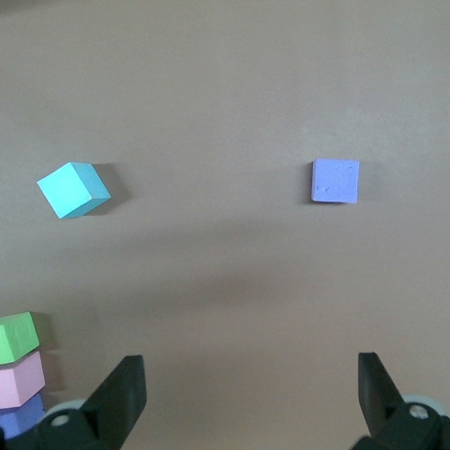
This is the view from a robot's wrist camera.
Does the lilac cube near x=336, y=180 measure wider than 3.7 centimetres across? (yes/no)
Yes.
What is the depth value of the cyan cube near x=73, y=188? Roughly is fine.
~52 centimetres.
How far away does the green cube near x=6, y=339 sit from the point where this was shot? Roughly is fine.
~54 centimetres.
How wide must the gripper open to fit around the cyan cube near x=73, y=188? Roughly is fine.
~8 centimetres.
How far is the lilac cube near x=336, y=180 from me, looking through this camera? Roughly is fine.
~51 centimetres.
